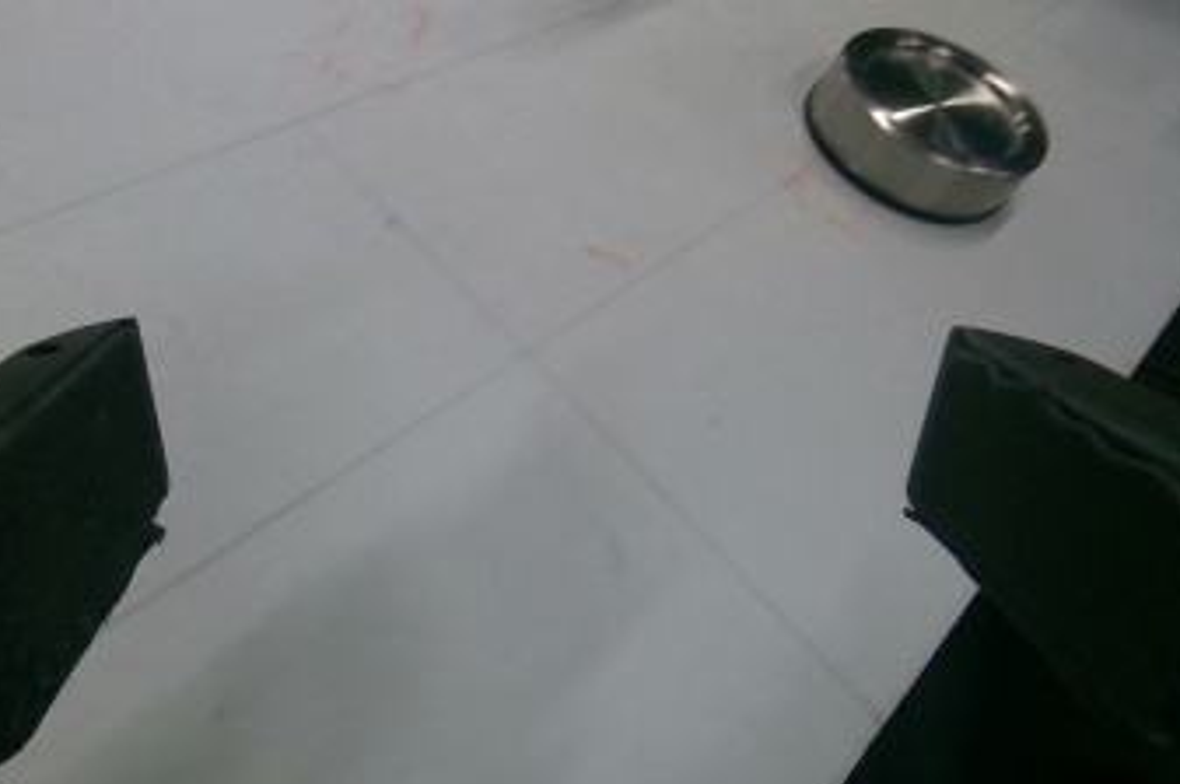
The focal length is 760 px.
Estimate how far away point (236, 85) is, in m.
0.207
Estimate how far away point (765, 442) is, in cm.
18.0
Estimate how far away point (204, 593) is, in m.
0.137
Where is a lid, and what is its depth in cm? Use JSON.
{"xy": [926, 120], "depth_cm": 23.5}
